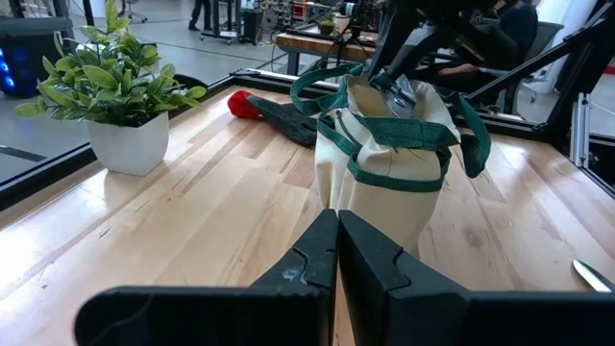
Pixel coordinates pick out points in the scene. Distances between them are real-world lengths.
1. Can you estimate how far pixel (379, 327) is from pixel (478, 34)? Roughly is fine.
32 centimetres.
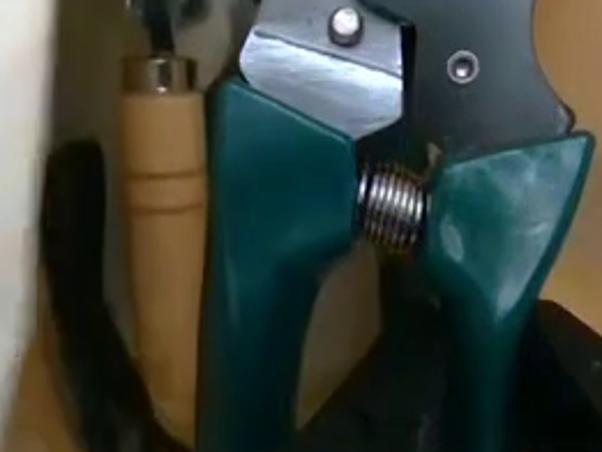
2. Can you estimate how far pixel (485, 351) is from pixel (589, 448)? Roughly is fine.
3 centimetres.
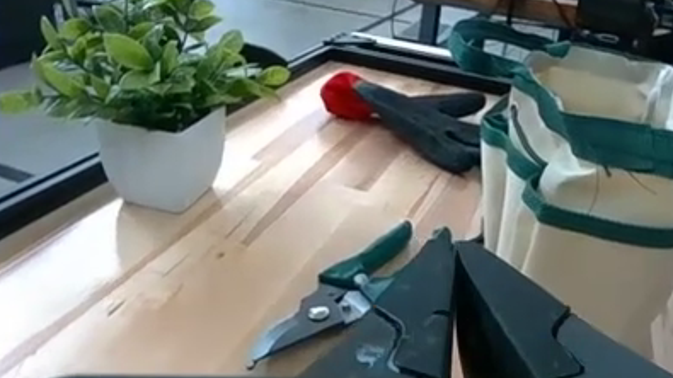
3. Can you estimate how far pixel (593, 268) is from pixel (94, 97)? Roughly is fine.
31 centimetres.
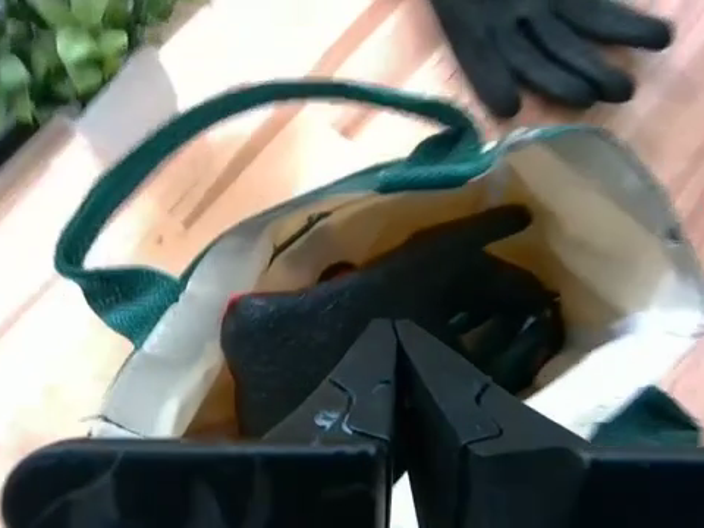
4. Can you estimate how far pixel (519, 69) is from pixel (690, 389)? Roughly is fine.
21 centimetres.
